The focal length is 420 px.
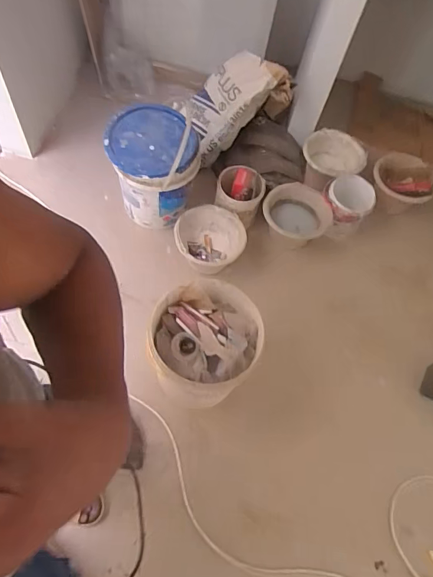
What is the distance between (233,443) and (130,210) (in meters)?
0.871

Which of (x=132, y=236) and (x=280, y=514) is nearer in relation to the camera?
(x=280, y=514)

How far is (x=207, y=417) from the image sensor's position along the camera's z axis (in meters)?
1.328

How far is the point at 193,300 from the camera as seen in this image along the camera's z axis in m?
1.163

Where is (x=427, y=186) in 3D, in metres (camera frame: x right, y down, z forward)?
(0.798, -0.386, 1.593)

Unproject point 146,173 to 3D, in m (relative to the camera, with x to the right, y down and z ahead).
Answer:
(-0.214, -0.348, 1.279)

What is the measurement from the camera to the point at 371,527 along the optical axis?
4.189 feet

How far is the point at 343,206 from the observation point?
1509 millimetres

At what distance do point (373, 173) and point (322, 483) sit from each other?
1.161 metres

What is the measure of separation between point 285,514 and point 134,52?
1726 mm

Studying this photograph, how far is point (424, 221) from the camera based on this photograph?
1.855m

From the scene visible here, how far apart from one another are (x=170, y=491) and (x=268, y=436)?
1.147 feet

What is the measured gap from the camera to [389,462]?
1.388m

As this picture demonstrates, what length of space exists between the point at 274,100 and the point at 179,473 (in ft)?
4.963

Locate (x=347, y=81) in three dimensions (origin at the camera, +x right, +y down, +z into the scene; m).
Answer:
(0.607, -0.957, 1.954)

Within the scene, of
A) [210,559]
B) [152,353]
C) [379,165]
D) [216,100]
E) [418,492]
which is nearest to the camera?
[152,353]

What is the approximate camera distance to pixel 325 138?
170.9 cm

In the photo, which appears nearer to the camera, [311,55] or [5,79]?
[5,79]

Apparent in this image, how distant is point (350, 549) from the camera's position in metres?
1.225

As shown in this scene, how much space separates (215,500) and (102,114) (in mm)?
1470

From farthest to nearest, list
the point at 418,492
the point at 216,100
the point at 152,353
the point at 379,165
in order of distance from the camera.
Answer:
1. the point at 379,165
2. the point at 216,100
3. the point at 418,492
4. the point at 152,353

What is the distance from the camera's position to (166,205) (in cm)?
147.7

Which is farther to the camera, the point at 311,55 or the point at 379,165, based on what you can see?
the point at 379,165
